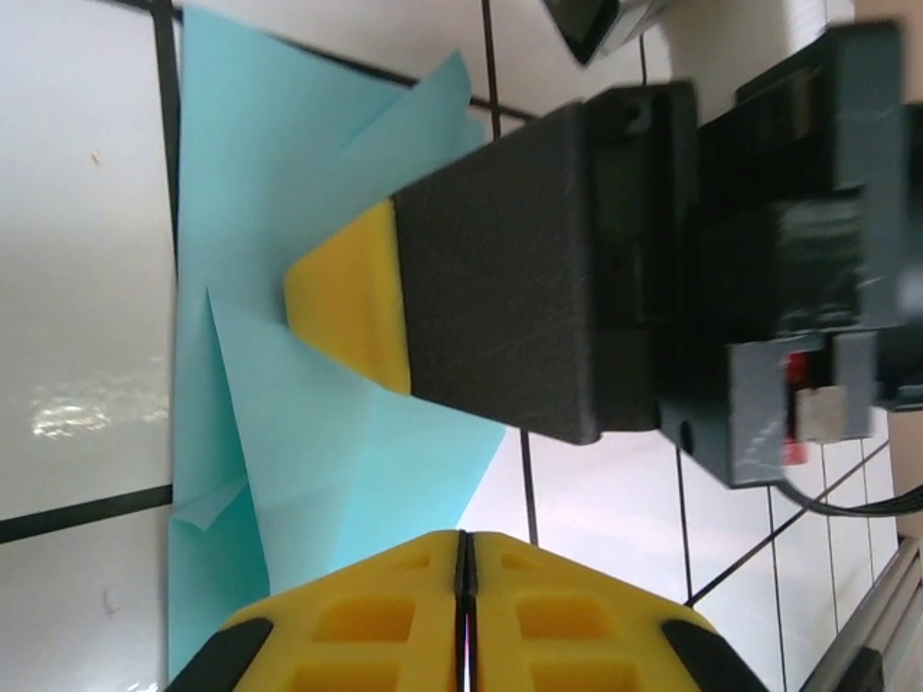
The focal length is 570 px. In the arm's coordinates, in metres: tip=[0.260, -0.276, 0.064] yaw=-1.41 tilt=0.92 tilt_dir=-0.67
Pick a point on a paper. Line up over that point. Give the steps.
Paper: at (312, 469)
Going straight down, the gripper lands at: (303, 512)
Gap right in the picture ≈ 0.002 m
Gap up in the picture ≈ 0.010 m
Picture right, in the arm's axes = (cos(yaw), sin(yaw)) = (cos(-1.41), sin(-1.41)) = (0.160, -0.987)
Picture up, in the arm's axes = (-sin(yaw), cos(yaw)) = (0.987, 0.160)
Move = gap right × picture right + gap up × picture up = 0.002 × (0.160, -0.987) + 0.010 × (0.987, 0.160) = (0.010, 0.000) m
New position = tip + move = (0.260, -0.276) + (0.010, 0.000) = (0.270, -0.276) m
Distance to move = √(0.010² + 0.000²) = 0.010 m
Lined up already (within 0.02 m)? 0.010 < 0.02, so yes
